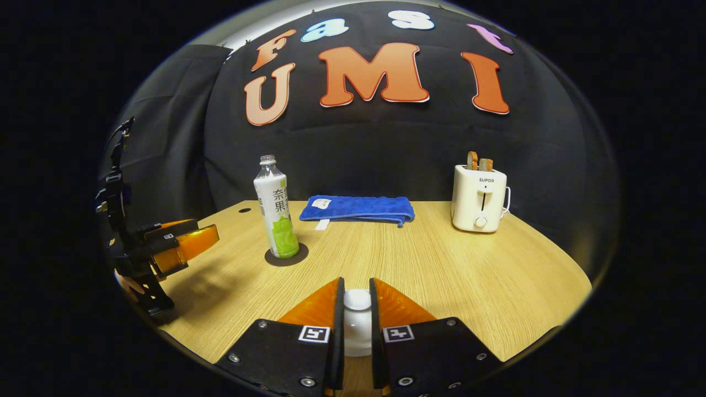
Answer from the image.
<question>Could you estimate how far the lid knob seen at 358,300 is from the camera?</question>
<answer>It's about 11.3 cm away.</answer>
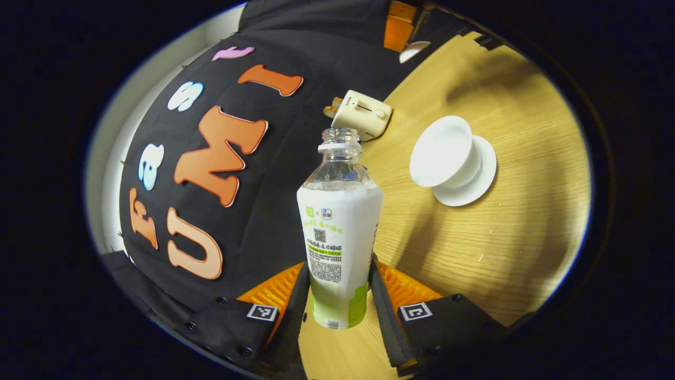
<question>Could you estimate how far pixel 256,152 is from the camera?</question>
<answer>It's about 50.9 cm away.</answer>
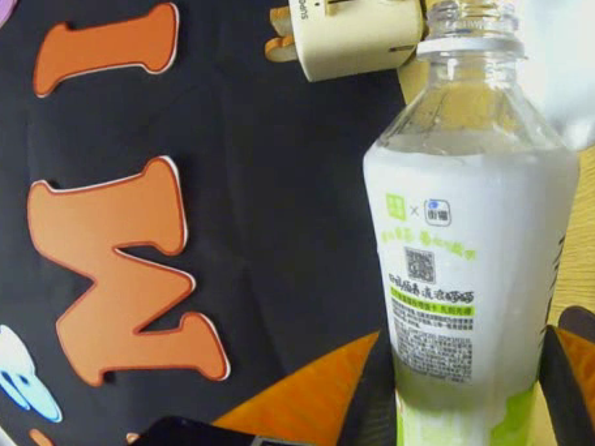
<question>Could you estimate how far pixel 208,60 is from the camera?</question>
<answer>It's about 54.9 cm away.</answer>
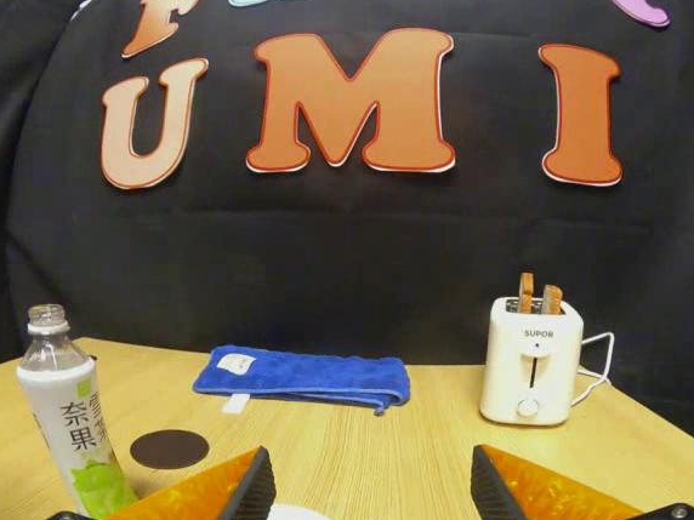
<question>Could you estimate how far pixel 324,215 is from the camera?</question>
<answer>It's about 67.6 cm away.</answer>
